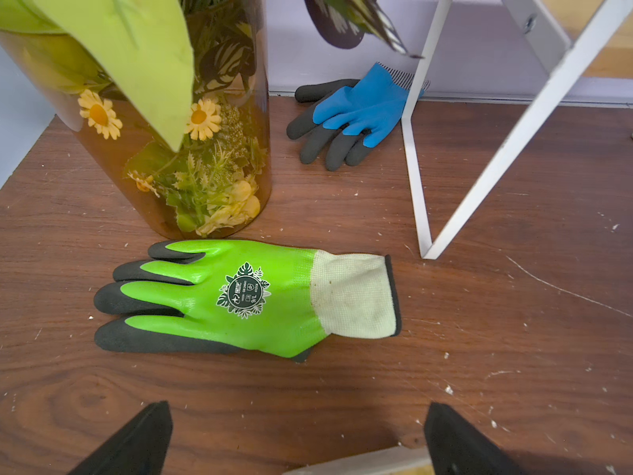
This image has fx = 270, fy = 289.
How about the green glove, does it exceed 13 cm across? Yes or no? No.
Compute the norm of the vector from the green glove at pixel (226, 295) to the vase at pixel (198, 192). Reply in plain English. About 8.0 cm.
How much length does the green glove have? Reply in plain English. Estimated 24.0 cm.
